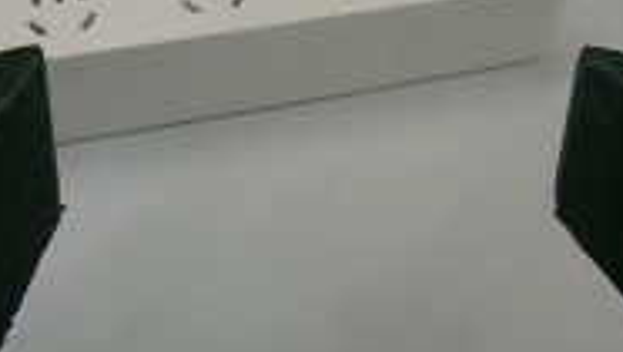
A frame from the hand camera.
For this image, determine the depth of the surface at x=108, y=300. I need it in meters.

Around 0.169 m.

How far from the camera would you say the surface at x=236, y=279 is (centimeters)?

Around 17.5 cm.

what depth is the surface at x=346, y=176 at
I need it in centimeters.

Around 20.1 cm.

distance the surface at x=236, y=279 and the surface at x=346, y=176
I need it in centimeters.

Around 4.5 cm.

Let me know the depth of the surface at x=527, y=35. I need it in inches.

Around 9.0 in.

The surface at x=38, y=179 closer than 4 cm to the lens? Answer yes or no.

No.

